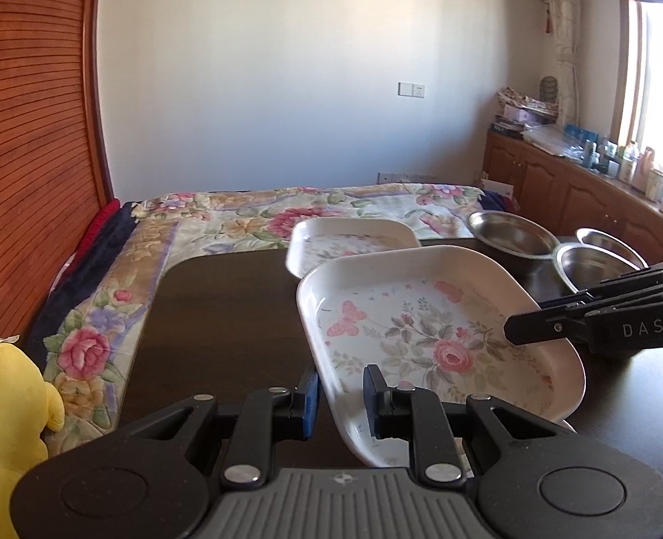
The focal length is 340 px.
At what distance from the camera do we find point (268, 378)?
0.805ft

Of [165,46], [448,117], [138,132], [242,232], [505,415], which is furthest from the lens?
[448,117]

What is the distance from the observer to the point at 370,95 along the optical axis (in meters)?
1.849

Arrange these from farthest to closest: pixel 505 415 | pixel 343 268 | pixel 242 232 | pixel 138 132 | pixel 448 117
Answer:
pixel 448 117 → pixel 138 132 → pixel 242 232 → pixel 343 268 → pixel 505 415

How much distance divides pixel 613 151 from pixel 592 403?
186.4cm

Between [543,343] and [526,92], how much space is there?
8.203ft

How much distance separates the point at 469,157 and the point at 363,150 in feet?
2.465

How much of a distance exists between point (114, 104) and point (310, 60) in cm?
120.7

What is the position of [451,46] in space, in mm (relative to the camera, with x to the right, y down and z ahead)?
(730, -1426, 1711)

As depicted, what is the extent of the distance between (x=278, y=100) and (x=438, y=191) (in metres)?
1.090

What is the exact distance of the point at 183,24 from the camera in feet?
4.677

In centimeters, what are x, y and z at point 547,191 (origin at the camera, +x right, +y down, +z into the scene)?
(117.7, -45.4, 156.4)

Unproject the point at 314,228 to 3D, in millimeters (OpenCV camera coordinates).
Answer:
(-22, -51, 426)

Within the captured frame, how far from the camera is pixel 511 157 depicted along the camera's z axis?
1.832 metres

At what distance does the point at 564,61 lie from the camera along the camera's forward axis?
1426 mm

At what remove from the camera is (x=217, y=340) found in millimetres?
277

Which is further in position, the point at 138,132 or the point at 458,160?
the point at 458,160

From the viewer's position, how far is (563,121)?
1.597m

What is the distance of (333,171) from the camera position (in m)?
2.069

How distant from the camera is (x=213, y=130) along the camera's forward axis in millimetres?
1808

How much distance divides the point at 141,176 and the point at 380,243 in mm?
1994

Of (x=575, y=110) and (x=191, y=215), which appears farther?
(x=575, y=110)

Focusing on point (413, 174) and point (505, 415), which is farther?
point (413, 174)
